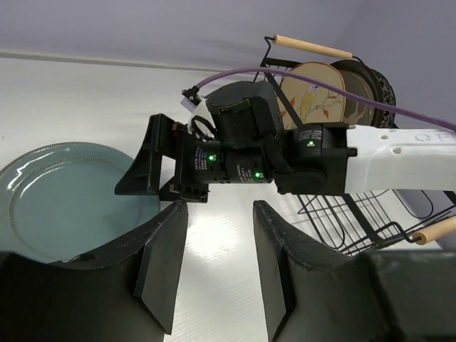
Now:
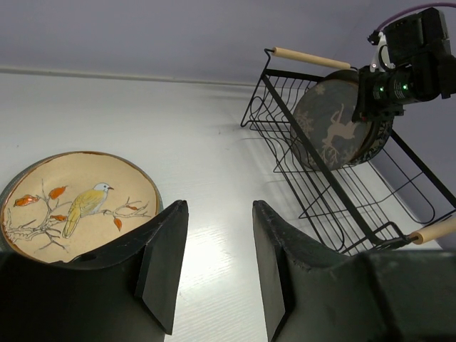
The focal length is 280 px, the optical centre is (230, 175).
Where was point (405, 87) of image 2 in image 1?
moved
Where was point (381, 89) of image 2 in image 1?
moved
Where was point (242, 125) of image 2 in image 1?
hidden
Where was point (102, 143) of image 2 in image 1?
[94, 135]
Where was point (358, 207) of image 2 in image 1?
[357, 201]
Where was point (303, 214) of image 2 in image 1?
[302, 210]
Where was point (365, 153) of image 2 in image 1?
hidden
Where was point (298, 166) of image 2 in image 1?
hidden
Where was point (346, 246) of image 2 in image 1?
[346, 244]
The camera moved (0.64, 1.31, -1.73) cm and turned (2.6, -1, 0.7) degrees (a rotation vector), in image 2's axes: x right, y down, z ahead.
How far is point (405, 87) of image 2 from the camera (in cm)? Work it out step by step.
Match in image 1: it moved, so can't triangulate
Depth by eye ~ 41.8 cm
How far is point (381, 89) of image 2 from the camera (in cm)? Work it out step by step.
Match in image 1: it moved, so can't triangulate
Depth by eye ~ 46.4 cm
